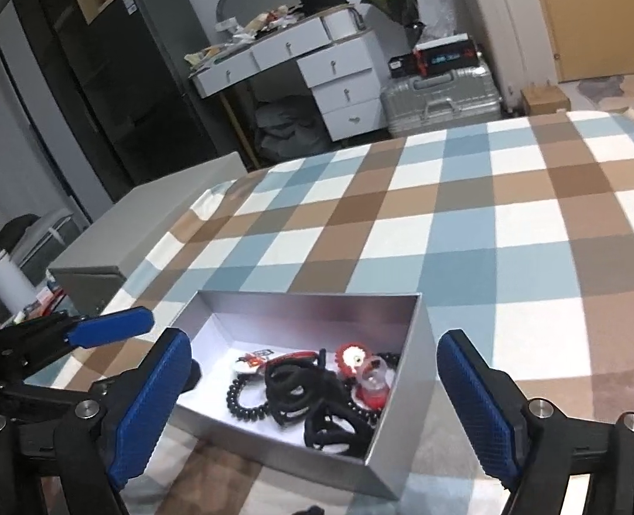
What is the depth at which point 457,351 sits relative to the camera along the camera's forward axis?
3.68 inches

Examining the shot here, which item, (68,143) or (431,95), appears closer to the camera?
(431,95)

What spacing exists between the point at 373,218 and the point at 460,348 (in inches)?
11.80

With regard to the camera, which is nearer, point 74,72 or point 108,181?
point 74,72

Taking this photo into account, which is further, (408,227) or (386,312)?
(408,227)

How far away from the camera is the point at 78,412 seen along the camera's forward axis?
0.222 ft

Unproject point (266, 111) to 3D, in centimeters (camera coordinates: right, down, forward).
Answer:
(-29.0, -83.9, 195.4)

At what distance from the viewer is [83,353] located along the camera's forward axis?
0.385 metres

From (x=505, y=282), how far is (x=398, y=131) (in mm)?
1270

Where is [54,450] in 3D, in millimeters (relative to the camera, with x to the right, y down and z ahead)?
(-57, 44, 55)

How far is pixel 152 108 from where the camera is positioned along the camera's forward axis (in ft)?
6.247

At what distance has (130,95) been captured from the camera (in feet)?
6.172

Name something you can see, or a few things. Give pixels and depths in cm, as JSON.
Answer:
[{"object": "box", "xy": [306, 303], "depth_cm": 22.7}]

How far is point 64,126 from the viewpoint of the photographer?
2.243m

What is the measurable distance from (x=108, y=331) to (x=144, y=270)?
0.321 metres

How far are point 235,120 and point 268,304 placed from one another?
1969 millimetres

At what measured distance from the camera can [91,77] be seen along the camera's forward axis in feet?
6.249

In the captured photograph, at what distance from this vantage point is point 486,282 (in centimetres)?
25.1
